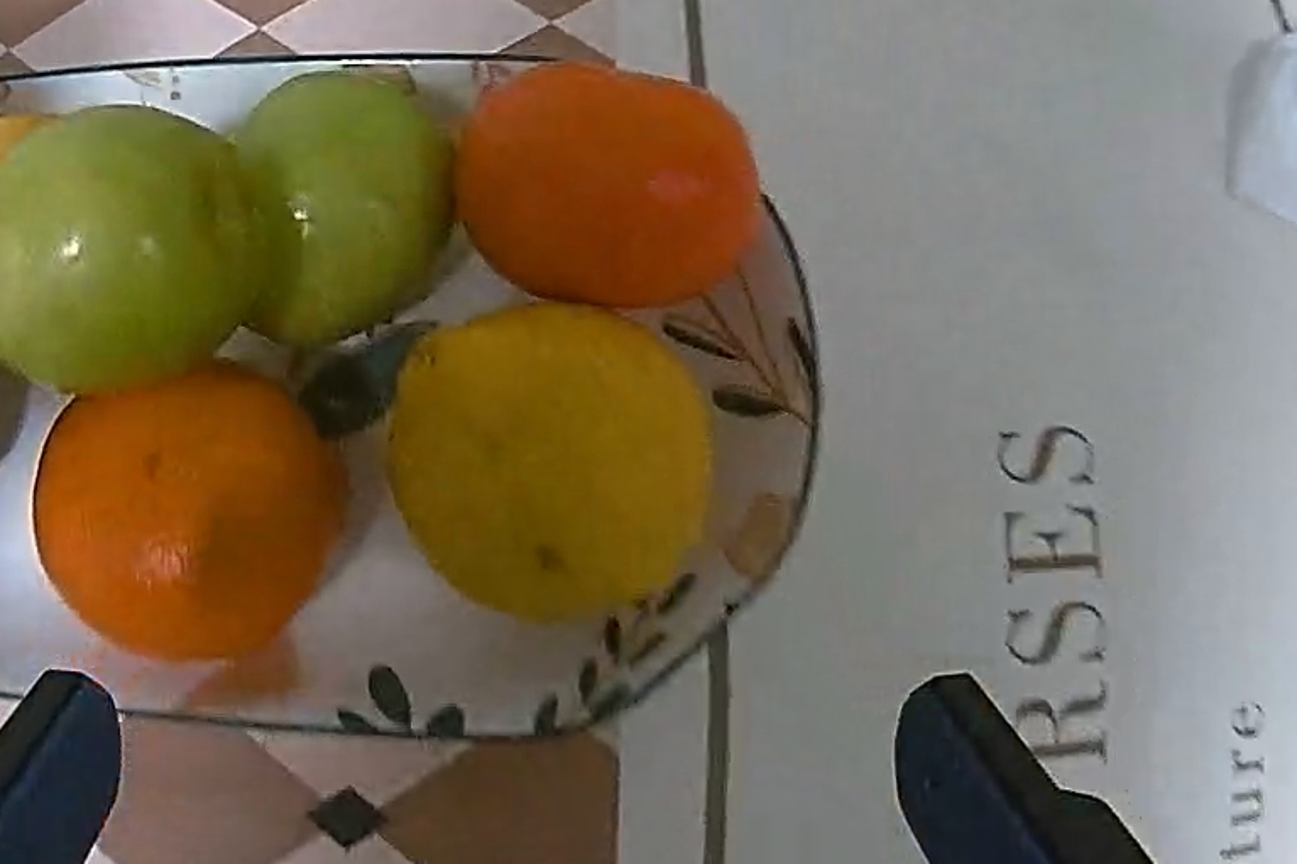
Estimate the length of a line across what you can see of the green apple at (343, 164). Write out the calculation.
Actual size ≈ 5.5 cm
Edge pixels: (335, 69), (359, 328)
Apparent size = √((359 - 335)² + (328 - 69)²) = 260 px
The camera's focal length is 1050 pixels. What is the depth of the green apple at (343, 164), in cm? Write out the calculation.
Depth = focal length · actual size / apparent size = 1050 · 5.5 / 260 = 22.2 cm
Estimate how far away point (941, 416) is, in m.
0.245
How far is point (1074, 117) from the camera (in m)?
0.269
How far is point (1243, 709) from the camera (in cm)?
21.9
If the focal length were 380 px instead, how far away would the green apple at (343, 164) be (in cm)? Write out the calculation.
Depth = focal length · actual size / apparent size = 380 · 5.5 / 260 = 8.0 cm
